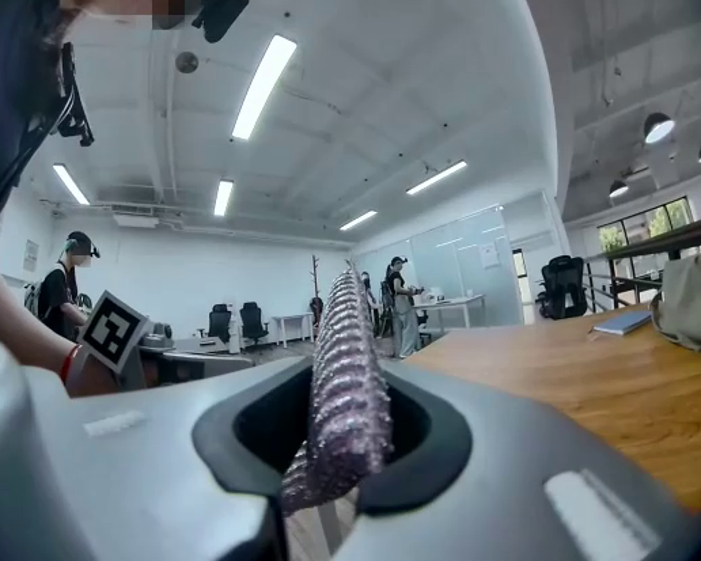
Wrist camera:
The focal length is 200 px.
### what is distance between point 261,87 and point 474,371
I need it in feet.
7.3

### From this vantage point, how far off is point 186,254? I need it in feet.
12.6

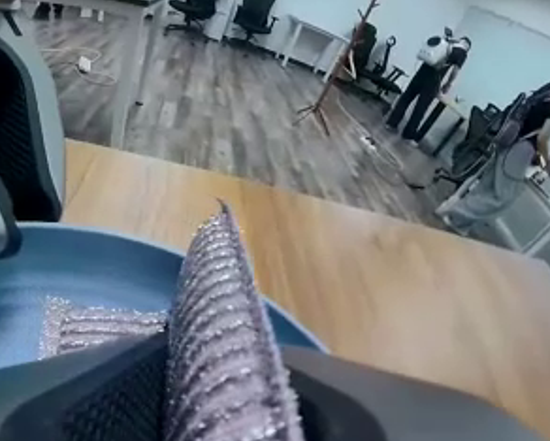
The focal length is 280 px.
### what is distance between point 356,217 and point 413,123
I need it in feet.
13.2

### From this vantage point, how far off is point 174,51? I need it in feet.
8.9

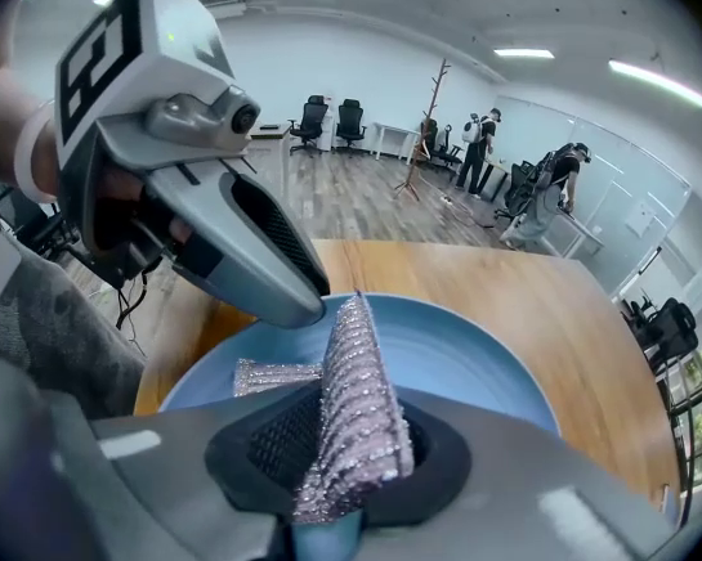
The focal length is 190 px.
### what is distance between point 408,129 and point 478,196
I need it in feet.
6.9

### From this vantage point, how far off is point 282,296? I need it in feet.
0.3

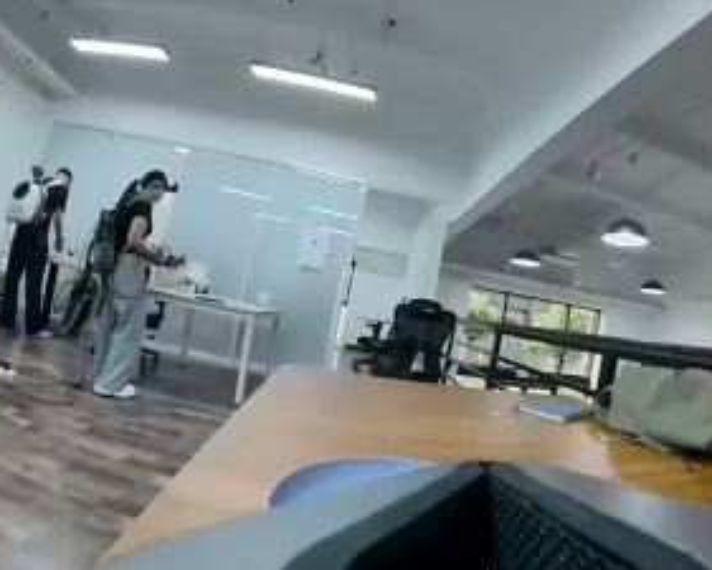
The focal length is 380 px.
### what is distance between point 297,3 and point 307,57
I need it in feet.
2.5

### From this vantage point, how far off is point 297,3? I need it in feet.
11.0

